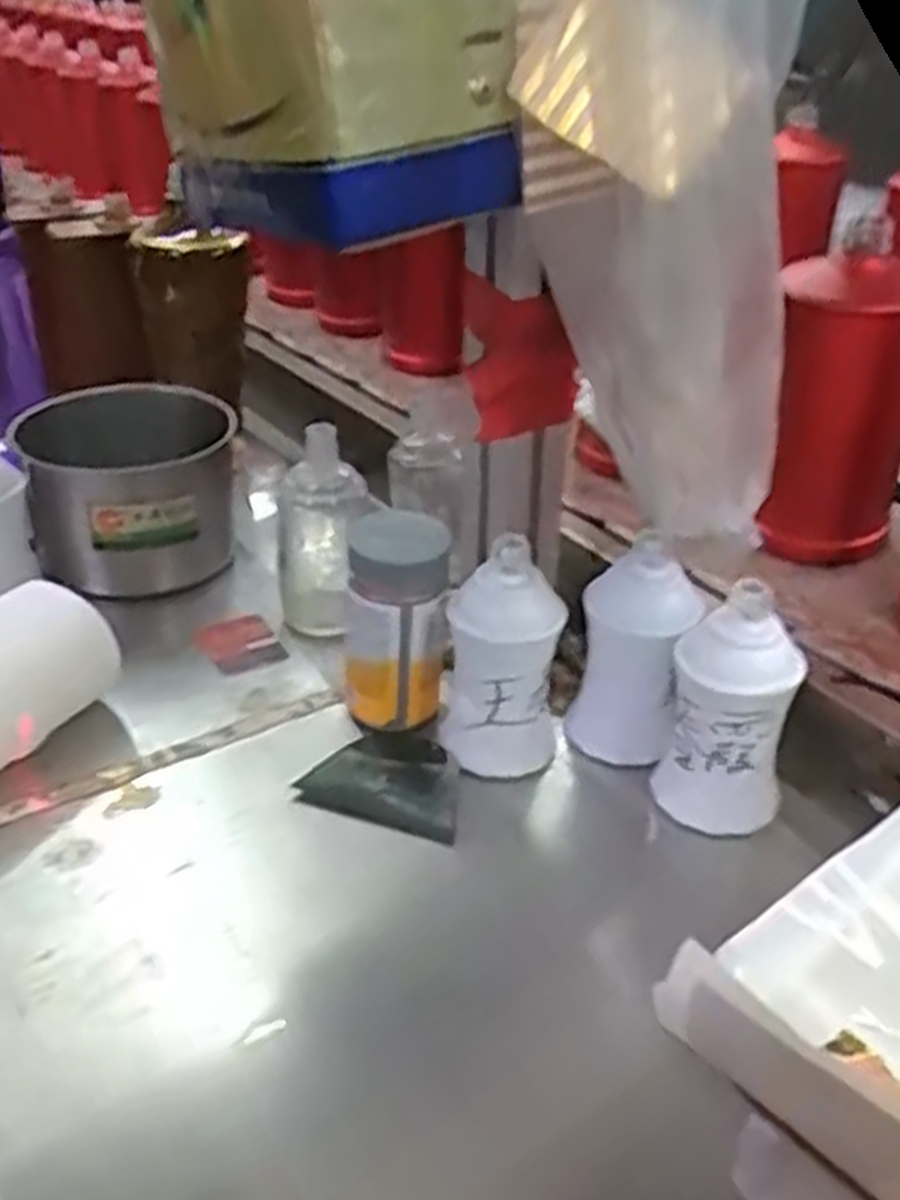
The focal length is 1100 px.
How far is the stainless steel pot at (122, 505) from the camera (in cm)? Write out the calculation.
Edge pixels: (7, 434), (237, 434)
Physical size ≈ 15.1 cm
Size in the image = 237 - 7 = 230 px
Distance from the camera = focal length × physical size / size in the image = 1100 × 15.1 / 230 = 72.2 cm
